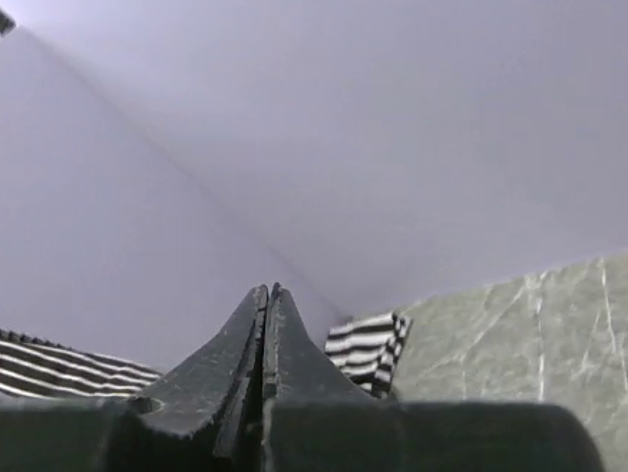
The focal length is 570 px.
> So how far away from us is pixel (578, 375) in this picture?
~74.8 cm
> In the actual world, pixel (35, 13) is how far from pixel (264, 148)?
~45.4 cm
> Is the camera more than 20 cm away from pixel (207, 389)?
no
> Measure the straight-line distance from pixel (578, 375) to pixel (16, 250).
~83.9 cm
